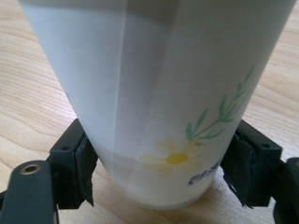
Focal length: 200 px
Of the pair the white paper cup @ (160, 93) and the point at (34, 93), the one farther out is the point at (34, 93).
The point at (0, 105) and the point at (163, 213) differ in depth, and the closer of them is the point at (163, 213).
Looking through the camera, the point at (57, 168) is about 2.6 inches away.
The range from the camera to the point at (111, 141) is 2.3 inches.
